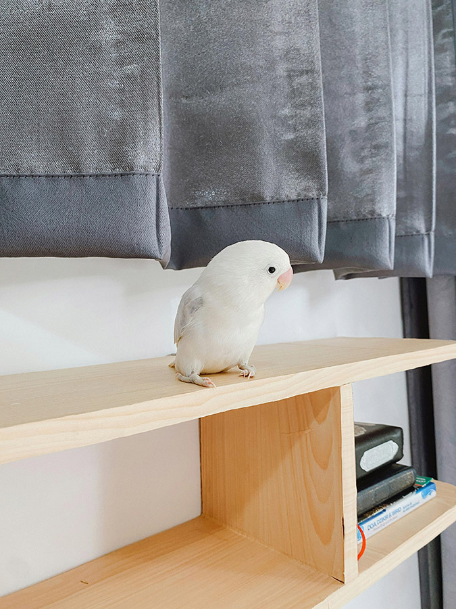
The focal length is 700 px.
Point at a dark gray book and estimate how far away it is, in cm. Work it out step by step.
Position in the image: (383, 485)
Edge pixels: (357, 501), (413, 468)
Size in pixels = sqrt((413 - 357)^2 + (501 - 468)^2) = 65 px
Actual size ≈ 6.5 cm
Depth = focal length * actual size / size in pixels = 700 * 6.5 / 65 = 70.0 cm
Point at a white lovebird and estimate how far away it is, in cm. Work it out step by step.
Position in the image: (227, 310)
Edge pixels: (184, 381), (267, 242)
Size in pixels = sqrt((267 - 184)^2 + (381 - 242)^2) = 162 px
Actual size ≈ 11.5 cm
Depth = focal length * actual size / size in pixels = 700 * 11.5 / 162 = 49.7 cm
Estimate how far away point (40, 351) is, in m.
0.572
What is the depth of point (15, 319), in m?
0.560
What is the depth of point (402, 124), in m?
0.719
